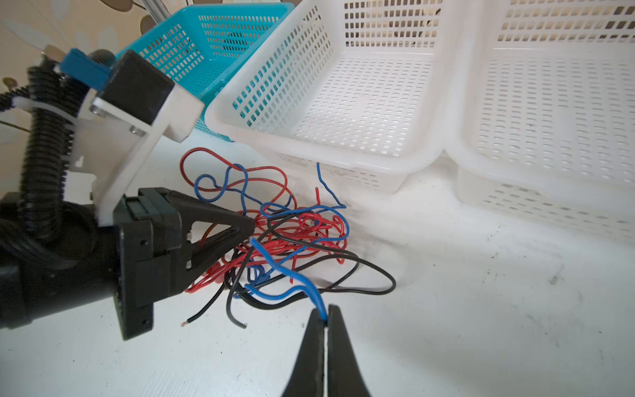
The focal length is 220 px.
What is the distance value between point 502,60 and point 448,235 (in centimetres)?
28.8

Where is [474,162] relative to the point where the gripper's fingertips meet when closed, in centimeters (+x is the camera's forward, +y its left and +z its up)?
(5.4, -10.0, 6.9)

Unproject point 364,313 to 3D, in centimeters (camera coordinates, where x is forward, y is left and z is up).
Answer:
(21.6, -3.9, -11.0)

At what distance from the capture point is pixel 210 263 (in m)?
0.180

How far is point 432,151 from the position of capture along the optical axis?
165 millimetres

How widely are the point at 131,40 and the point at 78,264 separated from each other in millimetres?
730

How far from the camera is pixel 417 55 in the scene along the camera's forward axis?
1.269 feet

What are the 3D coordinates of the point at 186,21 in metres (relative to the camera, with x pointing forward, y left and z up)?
(0.515, 0.324, 0.373)

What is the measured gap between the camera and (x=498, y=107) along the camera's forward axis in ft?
0.969

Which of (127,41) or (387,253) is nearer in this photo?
(387,253)

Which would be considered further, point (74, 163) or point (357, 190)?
point (357, 190)

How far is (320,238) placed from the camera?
0.242 meters

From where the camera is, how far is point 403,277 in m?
0.225

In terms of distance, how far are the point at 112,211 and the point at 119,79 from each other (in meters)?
0.068

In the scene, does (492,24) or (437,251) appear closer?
(437,251)

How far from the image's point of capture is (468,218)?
239 mm

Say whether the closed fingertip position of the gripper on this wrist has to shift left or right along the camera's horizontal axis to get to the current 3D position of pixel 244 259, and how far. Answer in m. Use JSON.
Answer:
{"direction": "left", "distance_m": 0.069}

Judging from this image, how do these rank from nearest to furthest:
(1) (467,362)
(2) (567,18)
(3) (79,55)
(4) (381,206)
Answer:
1. (3) (79,55)
2. (1) (467,362)
3. (4) (381,206)
4. (2) (567,18)

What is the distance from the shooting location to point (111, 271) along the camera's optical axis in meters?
0.126

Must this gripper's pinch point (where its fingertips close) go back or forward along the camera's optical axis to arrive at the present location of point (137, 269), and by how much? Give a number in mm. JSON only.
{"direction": "forward", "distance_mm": 24}

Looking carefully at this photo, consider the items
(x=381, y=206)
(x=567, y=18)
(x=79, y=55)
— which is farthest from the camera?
(x=567, y=18)

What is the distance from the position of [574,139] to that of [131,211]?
42.0 cm

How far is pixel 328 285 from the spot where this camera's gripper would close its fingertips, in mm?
148

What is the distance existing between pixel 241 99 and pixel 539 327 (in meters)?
0.379

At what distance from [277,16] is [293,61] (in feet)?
0.371

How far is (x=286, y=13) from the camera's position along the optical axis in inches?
14.16

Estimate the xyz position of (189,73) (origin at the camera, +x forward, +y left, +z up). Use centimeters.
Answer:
(54.7, 33.6, 27.6)
